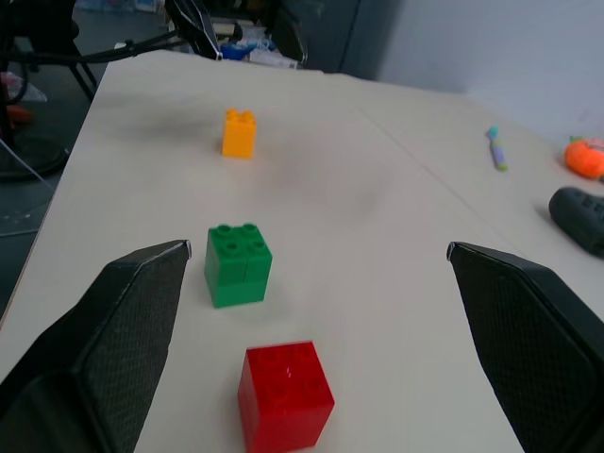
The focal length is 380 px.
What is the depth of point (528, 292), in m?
0.069
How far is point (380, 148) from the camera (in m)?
0.500
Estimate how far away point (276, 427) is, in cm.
14.9
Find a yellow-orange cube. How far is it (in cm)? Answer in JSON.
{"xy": [238, 134], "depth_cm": 36.7}
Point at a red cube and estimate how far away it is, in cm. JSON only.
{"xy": [285, 396], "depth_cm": 14.9}
